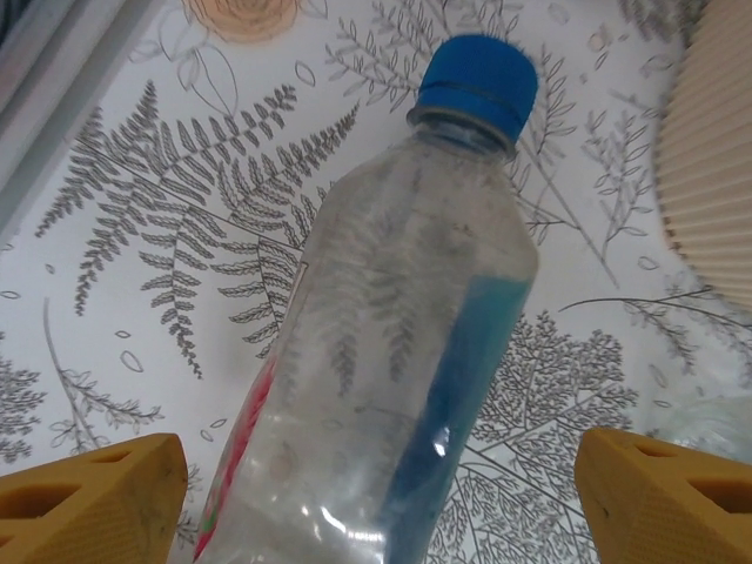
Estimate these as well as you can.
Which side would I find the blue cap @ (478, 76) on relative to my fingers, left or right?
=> right
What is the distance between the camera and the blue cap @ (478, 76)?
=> approximately 115 mm
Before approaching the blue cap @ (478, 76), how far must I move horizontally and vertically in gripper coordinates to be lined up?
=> right by 24 mm and up by 69 mm
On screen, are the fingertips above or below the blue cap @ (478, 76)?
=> below
